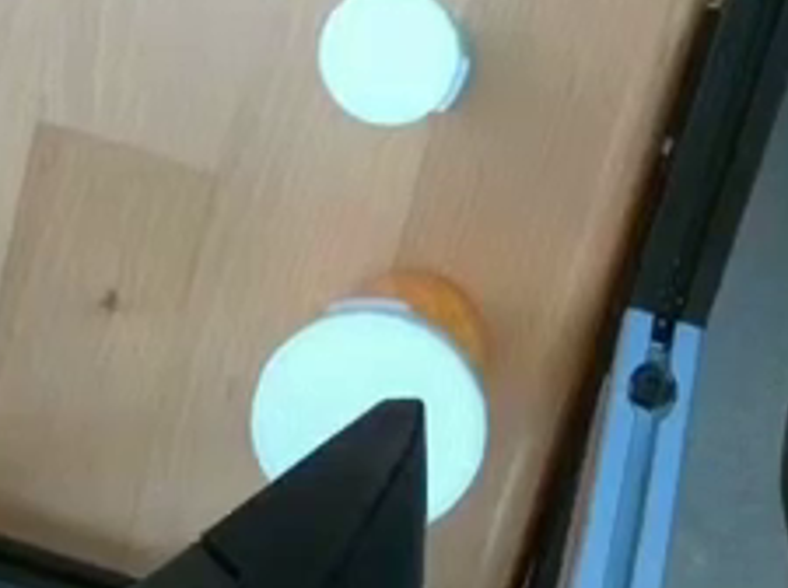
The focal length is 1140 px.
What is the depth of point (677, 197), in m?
0.272
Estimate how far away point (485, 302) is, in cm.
28.2
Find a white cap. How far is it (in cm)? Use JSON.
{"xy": [394, 54], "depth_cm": 21.1}
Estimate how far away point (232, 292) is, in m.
0.284
